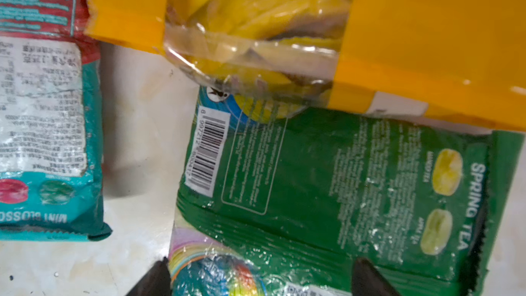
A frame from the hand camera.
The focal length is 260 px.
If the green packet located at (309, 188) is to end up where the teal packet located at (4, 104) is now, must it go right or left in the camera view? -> left
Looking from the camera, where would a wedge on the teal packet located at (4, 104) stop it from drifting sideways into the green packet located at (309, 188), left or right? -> right
